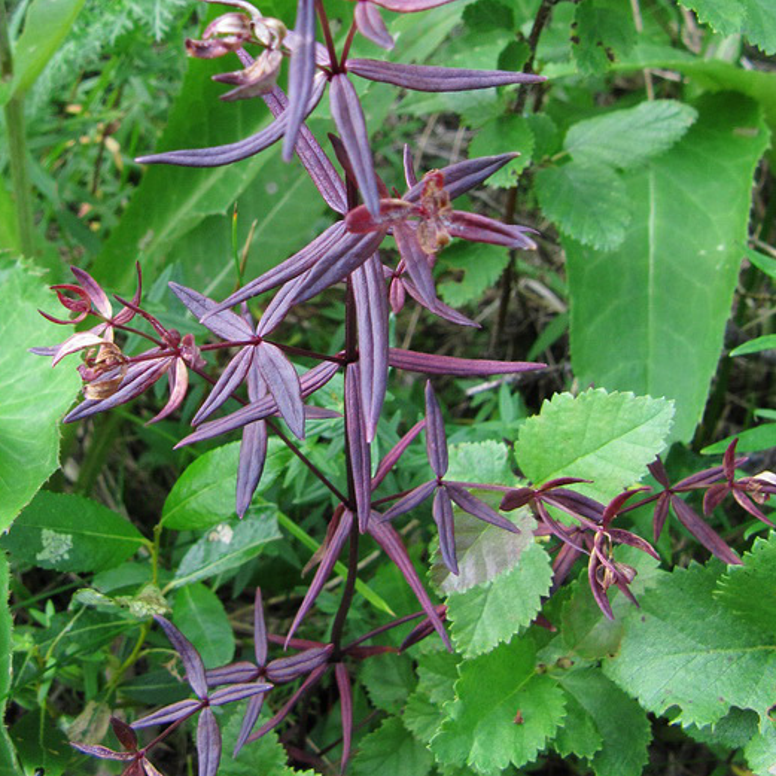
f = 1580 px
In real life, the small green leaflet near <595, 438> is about 31 millimetres long.
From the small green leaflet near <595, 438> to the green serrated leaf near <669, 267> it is 103 millimetres.
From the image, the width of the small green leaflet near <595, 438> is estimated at 22 millimetres.
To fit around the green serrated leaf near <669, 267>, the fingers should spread 44 millimetres.
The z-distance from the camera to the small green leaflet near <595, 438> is 315 millimetres.
